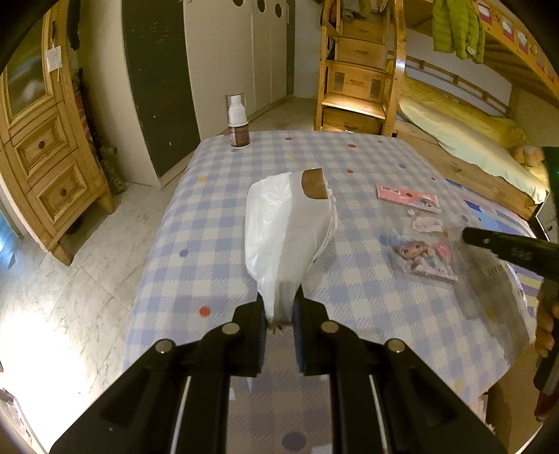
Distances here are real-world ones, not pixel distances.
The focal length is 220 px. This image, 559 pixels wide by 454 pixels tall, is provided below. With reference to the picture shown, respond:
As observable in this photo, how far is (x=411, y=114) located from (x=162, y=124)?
1.341 meters

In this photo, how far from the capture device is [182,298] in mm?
159

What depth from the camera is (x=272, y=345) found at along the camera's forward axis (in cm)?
13.5

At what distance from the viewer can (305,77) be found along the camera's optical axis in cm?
209.1

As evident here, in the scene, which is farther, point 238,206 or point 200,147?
point 200,147

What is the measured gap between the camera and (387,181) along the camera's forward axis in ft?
0.889

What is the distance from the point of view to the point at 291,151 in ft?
1.060

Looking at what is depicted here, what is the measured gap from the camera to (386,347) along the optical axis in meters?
0.061

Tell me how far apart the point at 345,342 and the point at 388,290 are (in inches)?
4.63

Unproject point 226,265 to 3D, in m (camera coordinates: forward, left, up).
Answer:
(0.181, 0.045, -0.025)

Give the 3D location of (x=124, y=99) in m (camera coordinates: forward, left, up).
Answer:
(0.621, 0.681, 0.605)

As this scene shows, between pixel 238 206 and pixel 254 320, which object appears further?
pixel 238 206

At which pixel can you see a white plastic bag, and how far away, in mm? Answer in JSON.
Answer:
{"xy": [287, 238], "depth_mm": 116}

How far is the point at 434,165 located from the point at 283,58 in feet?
5.989

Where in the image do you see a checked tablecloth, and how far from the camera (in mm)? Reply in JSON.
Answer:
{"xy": [210, 224], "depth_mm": 216}

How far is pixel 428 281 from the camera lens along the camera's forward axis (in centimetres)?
16.3

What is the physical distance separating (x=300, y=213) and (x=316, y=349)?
3.10 inches

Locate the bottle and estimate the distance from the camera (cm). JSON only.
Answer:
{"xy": [238, 122], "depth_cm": 30.5}

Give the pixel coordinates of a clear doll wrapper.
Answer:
(425, 257)

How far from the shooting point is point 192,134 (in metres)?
1.068

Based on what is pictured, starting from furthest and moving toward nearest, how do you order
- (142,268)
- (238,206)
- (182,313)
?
(142,268) → (238,206) → (182,313)

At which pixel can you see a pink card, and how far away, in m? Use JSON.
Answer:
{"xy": [407, 198], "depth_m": 0.245}
